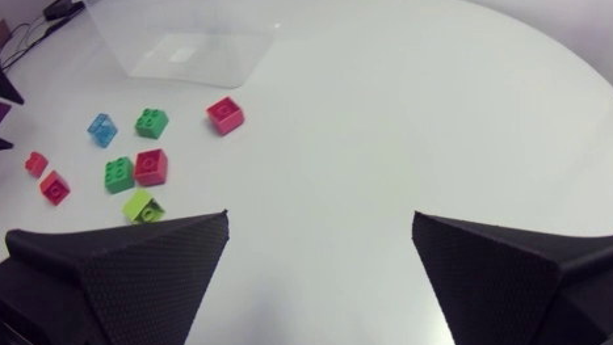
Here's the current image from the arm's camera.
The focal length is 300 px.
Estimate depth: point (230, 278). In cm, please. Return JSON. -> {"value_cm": 23.8}
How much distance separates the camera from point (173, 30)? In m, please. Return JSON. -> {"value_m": 0.306}
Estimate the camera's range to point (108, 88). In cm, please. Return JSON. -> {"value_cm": 40.5}
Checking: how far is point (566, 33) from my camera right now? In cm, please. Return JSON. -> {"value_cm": 48.0}
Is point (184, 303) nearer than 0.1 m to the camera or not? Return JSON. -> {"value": true}
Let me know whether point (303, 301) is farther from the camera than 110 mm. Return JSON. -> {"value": true}
